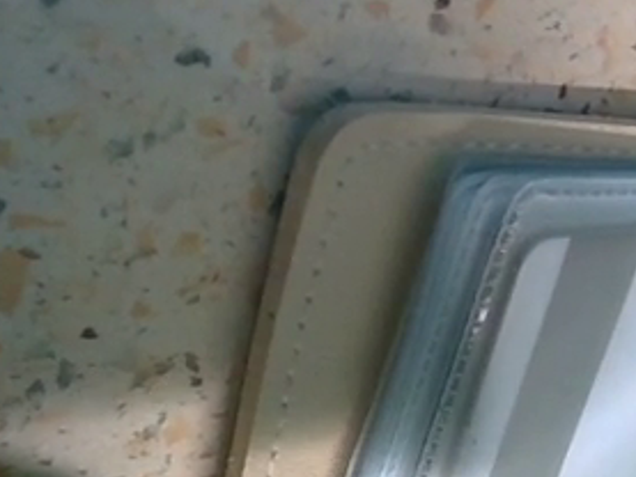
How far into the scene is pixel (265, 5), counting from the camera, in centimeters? Pixel (265, 5) sits about 7.2 centimeters away.
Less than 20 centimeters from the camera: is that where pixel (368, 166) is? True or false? True.
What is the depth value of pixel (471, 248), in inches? Looks like 3.5 inches.
